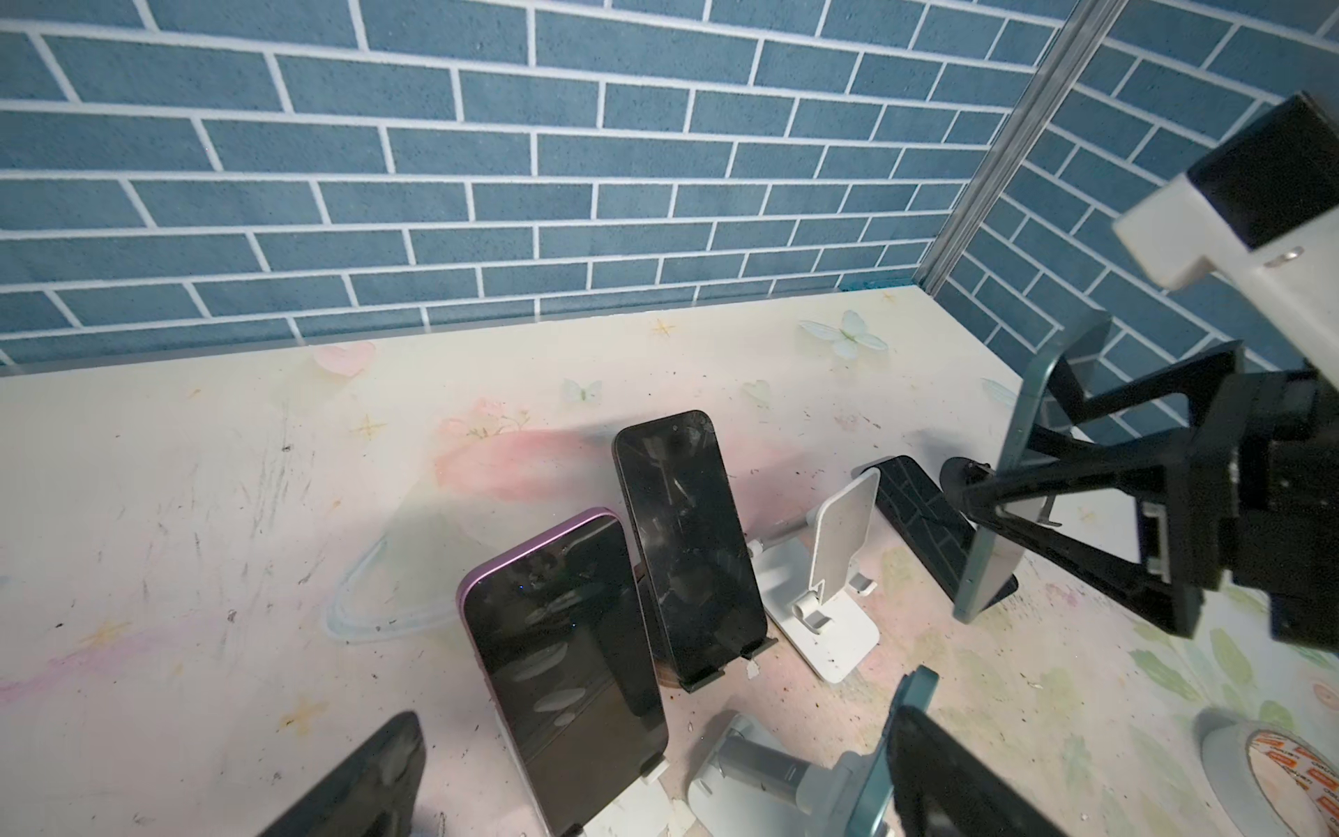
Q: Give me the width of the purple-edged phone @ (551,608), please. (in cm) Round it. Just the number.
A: 7
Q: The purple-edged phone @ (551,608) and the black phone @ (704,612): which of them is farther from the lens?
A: black phone
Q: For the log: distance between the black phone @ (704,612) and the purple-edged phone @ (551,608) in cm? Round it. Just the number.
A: 13
